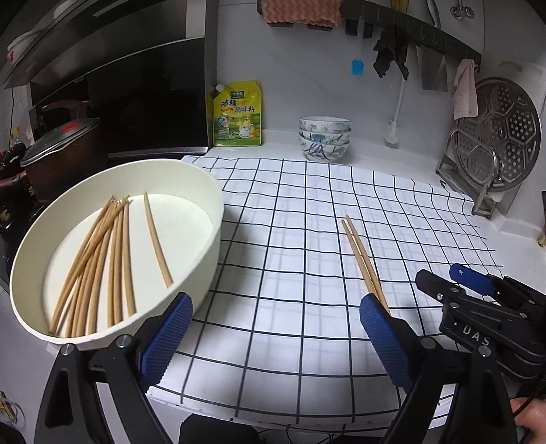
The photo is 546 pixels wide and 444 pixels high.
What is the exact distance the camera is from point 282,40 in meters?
0.420

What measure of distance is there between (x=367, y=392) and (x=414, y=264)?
193mm

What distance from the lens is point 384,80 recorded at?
0.441 metres

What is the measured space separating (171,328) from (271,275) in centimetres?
17.1

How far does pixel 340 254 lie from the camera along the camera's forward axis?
11.01 inches

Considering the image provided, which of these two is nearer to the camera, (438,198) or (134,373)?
(134,373)

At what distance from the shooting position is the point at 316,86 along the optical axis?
1.595 ft

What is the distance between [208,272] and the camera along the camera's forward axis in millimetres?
189

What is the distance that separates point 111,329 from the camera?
0.343 ft

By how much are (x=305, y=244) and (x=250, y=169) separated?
8.49 inches

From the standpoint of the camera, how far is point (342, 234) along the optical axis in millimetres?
308

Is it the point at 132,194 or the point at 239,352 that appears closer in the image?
the point at 239,352

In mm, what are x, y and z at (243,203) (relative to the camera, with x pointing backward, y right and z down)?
(-353, -47, -29)

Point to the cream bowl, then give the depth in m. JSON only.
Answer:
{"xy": [210, 244], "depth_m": 0.170}

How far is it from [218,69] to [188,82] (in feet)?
0.331

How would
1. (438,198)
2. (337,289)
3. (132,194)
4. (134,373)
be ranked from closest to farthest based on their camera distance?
(134,373), (337,289), (132,194), (438,198)

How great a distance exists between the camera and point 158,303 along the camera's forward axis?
12.5 cm

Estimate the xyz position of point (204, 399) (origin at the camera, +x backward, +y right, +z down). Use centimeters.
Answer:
(-13.3, -5.5, 14.0)
